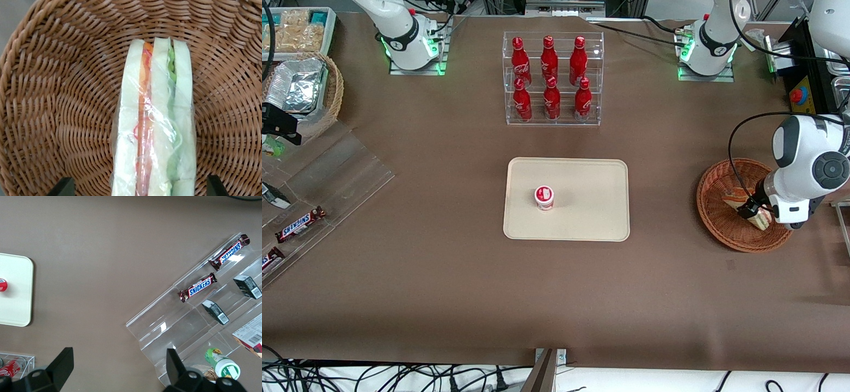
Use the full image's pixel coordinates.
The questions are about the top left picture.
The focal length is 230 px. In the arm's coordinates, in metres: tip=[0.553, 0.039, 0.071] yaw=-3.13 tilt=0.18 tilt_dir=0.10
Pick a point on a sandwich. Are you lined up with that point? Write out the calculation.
Sandwich: at (154, 146)
Going straight down, the gripper lands at: (139, 169)
Gap right in the picture ≈ 0.014 m
Gap up in the picture ≈ 0.027 m
Picture right, in the arm's axes = (cos(yaw), sin(yaw)) = (cos(-3.13), sin(-3.13)) = (-1.000, -0.012)
Picture up, in the arm's axes = (-sin(yaw), cos(yaw)) = (0.012, -1.000)
Move = gap right × picture right + gap up × picture up = 0.014 × (-1.000, -0.012) + 0.027 × (0.012, -1.000) = (-0.014, -0.027) m
New position = tip + move = (0.553, 0.039) + (-0.014, -0.027) = (0.539, 0.012) m
Distance to move = √((-0.014)² + (-0.027)²) = 0.030 m
Lined up (within 0.02 m)? 0.030 ≥ 0.02, so no
